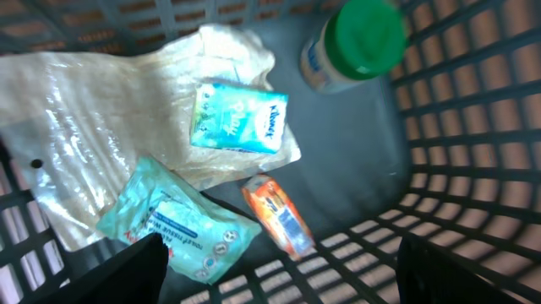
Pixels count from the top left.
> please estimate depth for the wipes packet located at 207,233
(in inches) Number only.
10
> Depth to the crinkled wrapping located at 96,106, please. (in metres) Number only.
0.22
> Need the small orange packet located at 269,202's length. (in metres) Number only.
0.08
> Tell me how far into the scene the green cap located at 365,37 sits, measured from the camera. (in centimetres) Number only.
22
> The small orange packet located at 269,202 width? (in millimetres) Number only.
31
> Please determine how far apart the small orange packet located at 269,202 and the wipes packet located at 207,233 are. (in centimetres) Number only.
6
